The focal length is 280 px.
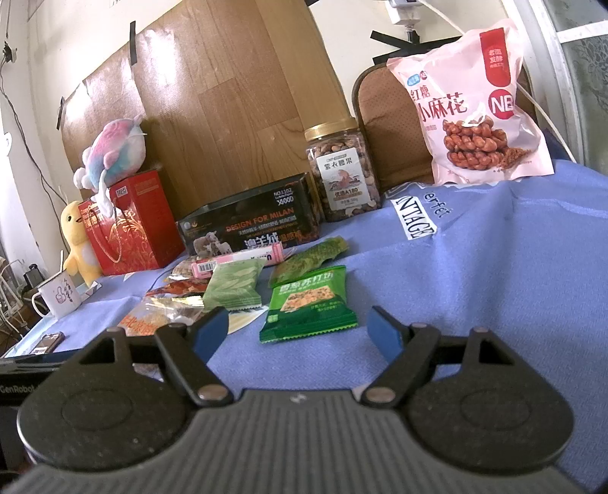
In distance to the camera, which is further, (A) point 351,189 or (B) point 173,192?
(B) point 173,192

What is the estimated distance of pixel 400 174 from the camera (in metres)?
0.48

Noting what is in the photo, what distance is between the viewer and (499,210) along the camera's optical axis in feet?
0.75

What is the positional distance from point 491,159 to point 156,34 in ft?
2.30

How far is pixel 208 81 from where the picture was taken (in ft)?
1.57

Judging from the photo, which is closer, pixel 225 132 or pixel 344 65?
pixel 344 65

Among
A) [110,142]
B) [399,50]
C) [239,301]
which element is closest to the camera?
[239,301]

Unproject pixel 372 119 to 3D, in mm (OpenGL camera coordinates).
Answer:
(132, 220, -452)

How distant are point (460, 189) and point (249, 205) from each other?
289 mm

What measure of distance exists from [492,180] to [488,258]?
23.8cm

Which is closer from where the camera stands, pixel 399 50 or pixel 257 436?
pixel 257 436

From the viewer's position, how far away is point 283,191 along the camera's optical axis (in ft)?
1.20

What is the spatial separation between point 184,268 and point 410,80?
45.6 centimetres

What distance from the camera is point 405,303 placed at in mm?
187

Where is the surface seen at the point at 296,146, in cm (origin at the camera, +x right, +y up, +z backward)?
(0.0, 18.5, -51.5)

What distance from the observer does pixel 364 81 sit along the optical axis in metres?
0.43

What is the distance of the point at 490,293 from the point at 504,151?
0.894ft

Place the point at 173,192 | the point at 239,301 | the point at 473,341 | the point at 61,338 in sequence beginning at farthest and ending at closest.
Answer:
the point at 173,192 → the point at 61,338 → the point at 239,301 → the point at 473,341

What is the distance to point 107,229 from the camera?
0.52m

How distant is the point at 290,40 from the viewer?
1.394 ft

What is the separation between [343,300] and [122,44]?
0.76m

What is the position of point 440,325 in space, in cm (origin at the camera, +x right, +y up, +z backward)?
(8.8, -4.9, -15.4)

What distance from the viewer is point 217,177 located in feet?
1.86
